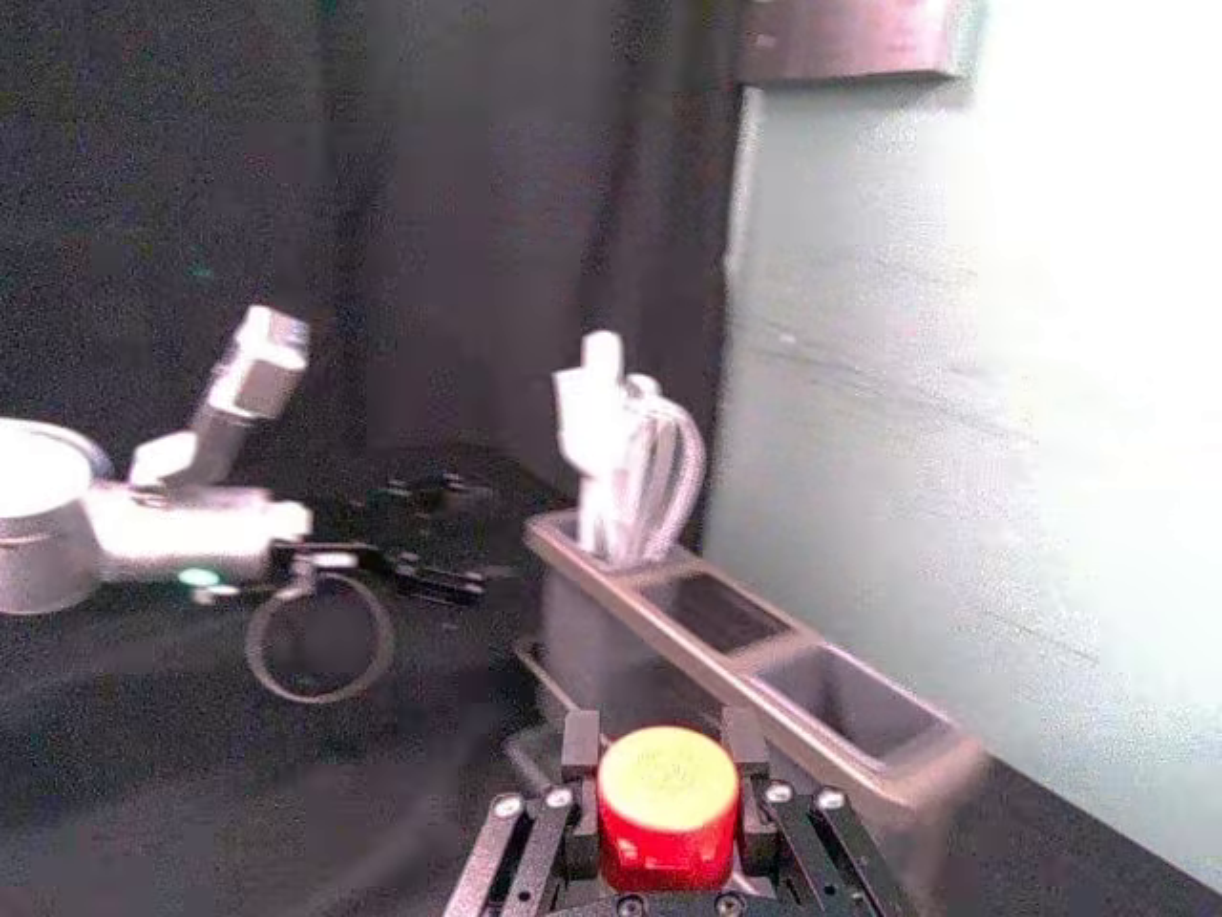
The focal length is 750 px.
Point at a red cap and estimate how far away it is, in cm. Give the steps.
Location: (667, 805)
Opposite edges: (598, 808), (739, 808)
Size in the image = 739 - 598 = 141 px
Real size ≈ 2.4 cm
Distance from the camera = focal length * real size / size in the image = 750 * 2.4 / 141 = 12.8 cm
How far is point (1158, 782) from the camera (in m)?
0.70
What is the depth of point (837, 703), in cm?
31.3
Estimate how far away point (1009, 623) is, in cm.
78.4
